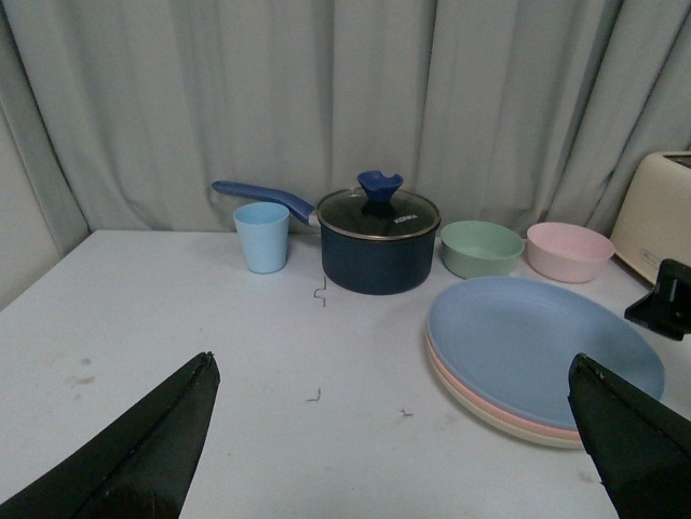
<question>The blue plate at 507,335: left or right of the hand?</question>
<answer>My answer: right.</answer>
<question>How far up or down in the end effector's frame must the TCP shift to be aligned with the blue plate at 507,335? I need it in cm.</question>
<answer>Shift 24.5 centimetres down.</answer>
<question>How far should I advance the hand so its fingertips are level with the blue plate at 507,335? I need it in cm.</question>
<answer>30.8 centimetres ahead.</answer>
